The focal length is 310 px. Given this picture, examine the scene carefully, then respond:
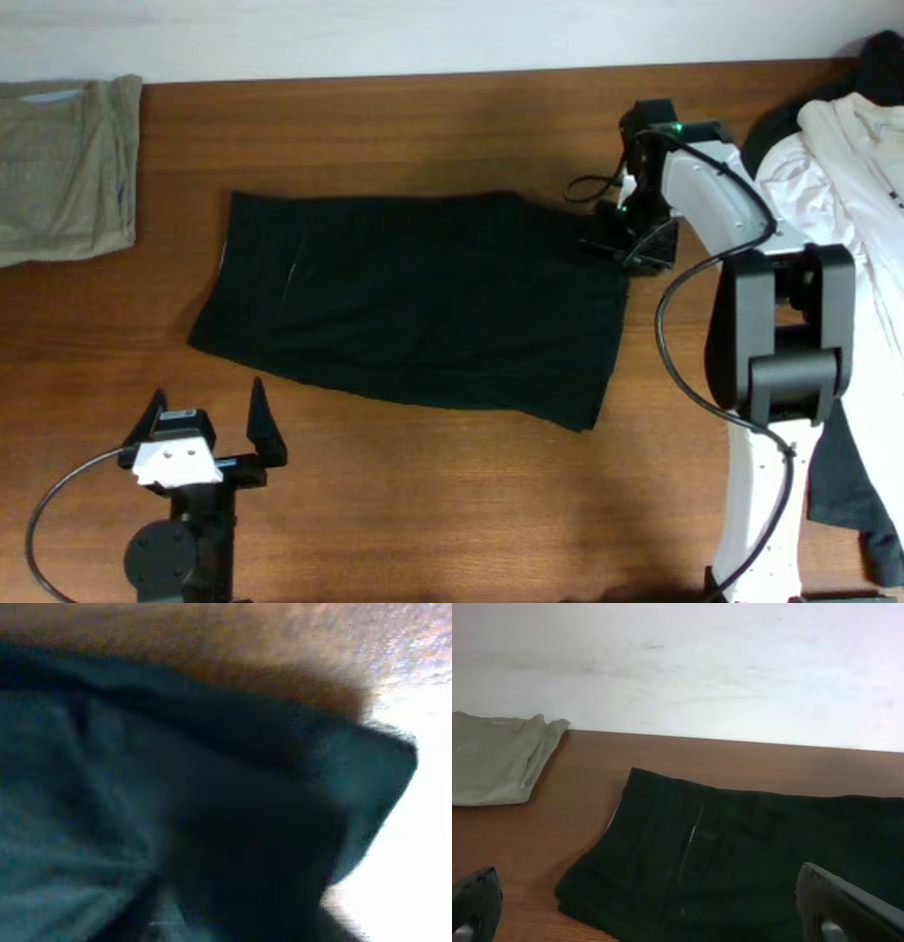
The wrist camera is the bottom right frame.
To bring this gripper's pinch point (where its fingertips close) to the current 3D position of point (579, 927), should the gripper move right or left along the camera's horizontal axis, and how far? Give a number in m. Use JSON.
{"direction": "left", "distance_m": 0.075}

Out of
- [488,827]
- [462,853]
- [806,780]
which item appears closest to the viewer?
[462,853]

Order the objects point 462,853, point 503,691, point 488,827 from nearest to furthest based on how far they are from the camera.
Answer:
1. point 462,853
2. point 488,827
3. point 503,691

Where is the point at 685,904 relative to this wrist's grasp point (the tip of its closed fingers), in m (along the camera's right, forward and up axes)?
(0.017, 0.195, -0.090)

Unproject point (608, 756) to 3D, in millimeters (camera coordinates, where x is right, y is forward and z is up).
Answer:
(-123, 532, 29)

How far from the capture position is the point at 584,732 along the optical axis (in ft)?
2.013

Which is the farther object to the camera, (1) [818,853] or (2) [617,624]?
(2) [617,624]

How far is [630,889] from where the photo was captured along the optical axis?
295 millimetres

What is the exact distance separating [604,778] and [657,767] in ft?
0.309

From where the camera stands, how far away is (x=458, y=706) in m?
0.601

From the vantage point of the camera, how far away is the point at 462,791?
37.1cm

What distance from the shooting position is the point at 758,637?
1.800ft

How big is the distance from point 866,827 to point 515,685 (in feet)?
2.104

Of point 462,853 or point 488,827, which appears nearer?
point 462,853

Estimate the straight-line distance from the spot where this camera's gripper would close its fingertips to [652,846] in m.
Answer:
0.262

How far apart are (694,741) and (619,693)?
0.177 metres

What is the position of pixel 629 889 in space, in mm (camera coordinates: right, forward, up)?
(-48, 295, -115)

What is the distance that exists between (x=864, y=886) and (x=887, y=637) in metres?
0.444

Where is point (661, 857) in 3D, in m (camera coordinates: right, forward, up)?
(-0.019, 0.336, -0.094)

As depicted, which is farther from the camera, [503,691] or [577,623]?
[503,691]

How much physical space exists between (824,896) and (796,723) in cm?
59.3

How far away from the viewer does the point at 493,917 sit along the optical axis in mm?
86

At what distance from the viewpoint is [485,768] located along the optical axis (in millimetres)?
416

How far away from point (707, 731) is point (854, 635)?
11.74 inches

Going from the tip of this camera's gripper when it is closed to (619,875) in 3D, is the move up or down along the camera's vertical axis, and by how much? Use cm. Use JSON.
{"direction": "down", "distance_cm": 7.2}

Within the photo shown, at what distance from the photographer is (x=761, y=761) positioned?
0.564 m

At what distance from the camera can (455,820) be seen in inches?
13.82
